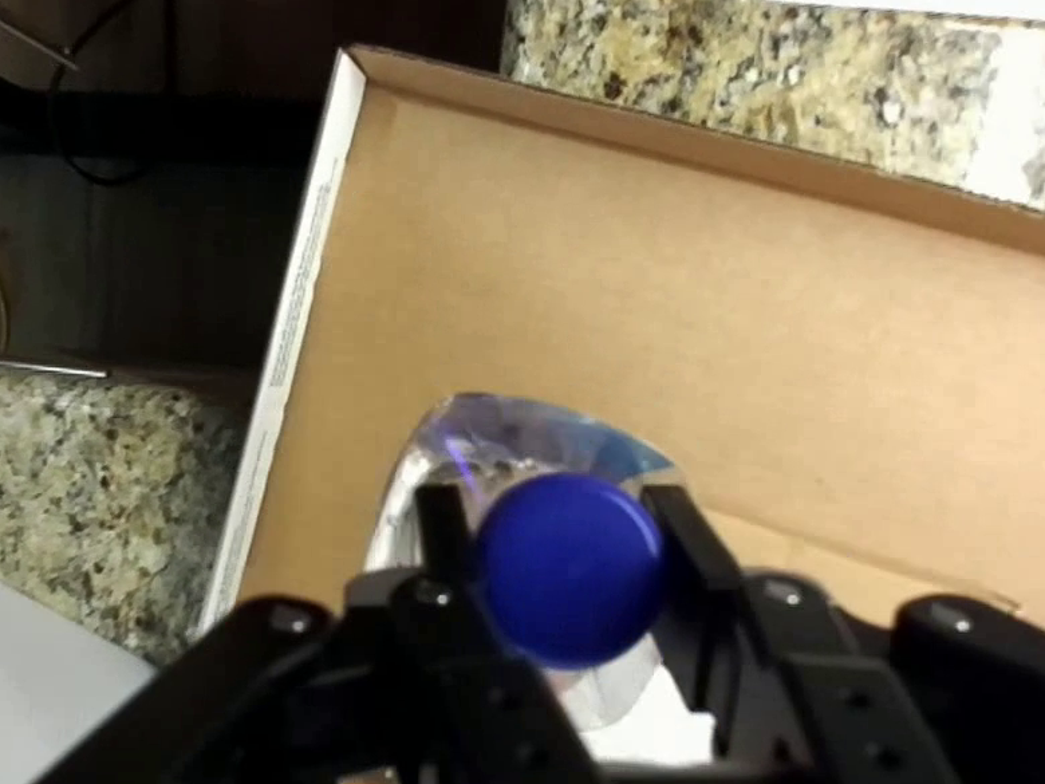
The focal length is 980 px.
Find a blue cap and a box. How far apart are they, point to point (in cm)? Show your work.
Blue cap: pixel (568, 536), depth ≈ 14.8 cm
Box: pixel (914, 362), depth ≈ 42.8 cm
Gap across the image ≈ 21.1 cm
Depth gap = 42.8 - 14.8 = 28.0 cm
Total distance = sqrt(gap across the image^2 + depth gap^2) = sqrt(21.1^2 + 28.0^2) = 35.1 cm
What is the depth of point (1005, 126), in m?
0.415
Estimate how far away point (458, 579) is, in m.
0.131
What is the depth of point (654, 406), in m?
0.444
